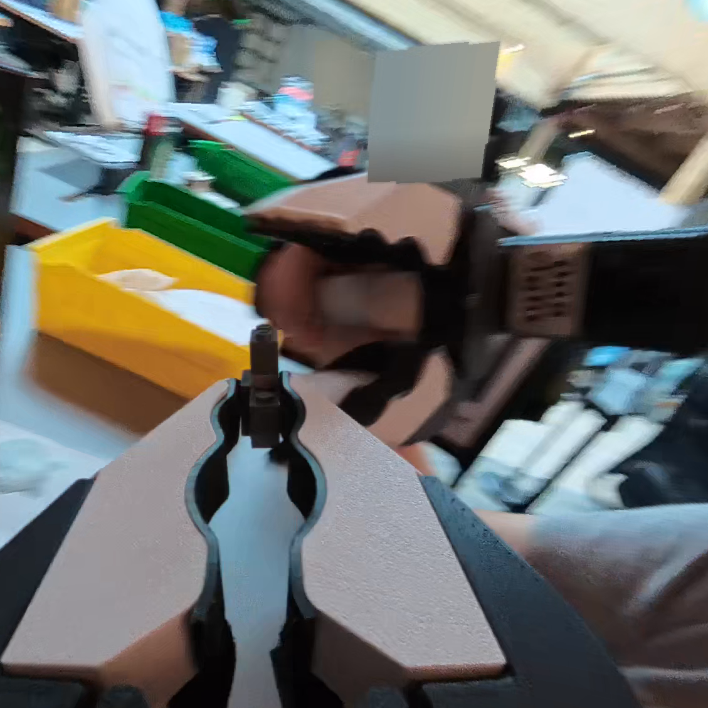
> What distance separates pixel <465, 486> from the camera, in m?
2.395 m
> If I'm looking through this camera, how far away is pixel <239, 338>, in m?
0.626 m
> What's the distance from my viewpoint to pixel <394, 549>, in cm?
7.9 cm
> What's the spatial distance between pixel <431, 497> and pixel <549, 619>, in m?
0.027 m
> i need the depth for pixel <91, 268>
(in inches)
27.2 in
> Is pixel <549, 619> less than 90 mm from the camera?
yes
